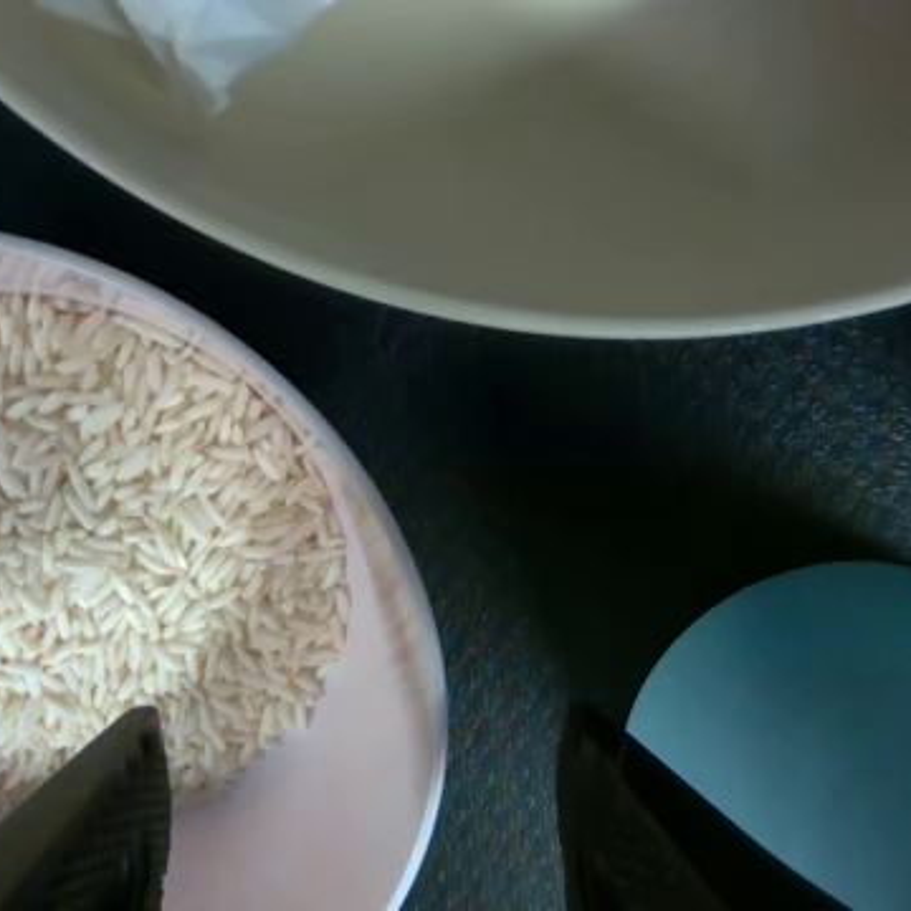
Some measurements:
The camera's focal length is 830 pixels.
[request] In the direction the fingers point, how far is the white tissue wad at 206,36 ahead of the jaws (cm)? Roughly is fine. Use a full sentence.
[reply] For the fingertips to be even with the white tissue wad at 206,36, the arm must advance 3 cm.
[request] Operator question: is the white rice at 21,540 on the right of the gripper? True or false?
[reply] false
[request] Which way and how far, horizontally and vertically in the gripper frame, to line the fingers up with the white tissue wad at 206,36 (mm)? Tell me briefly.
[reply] Shift 17 mm left and 74 mm up.
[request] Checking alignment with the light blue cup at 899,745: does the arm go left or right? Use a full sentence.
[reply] With respect to the fingers, the light blue cup at 899,745 is located on the right.
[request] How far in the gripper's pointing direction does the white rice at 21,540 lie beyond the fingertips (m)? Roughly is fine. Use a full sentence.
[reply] The forward offset of the white rice at 21,540 from the gripper's fingertips along the approach axis is 0.04 m.
